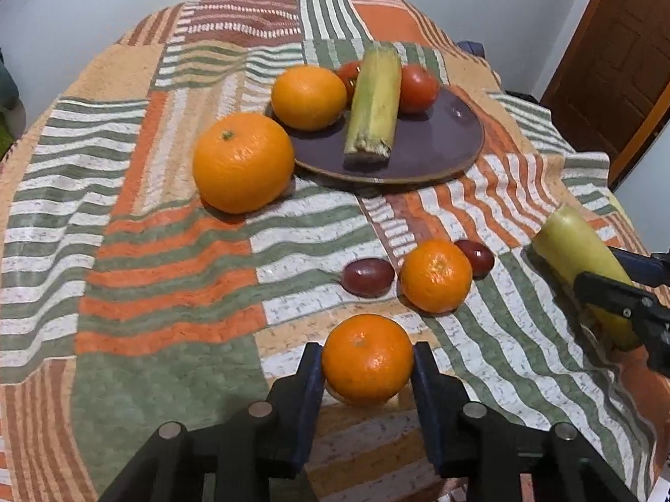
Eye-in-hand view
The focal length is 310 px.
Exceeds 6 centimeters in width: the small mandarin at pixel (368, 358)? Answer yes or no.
No.
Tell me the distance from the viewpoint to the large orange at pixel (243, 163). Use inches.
6.1 inches.
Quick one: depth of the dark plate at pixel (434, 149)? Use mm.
237 millimeters.
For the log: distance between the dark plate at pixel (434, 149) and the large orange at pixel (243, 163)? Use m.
0.153 meters.
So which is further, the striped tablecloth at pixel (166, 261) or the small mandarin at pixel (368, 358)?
The striped tablecloth.
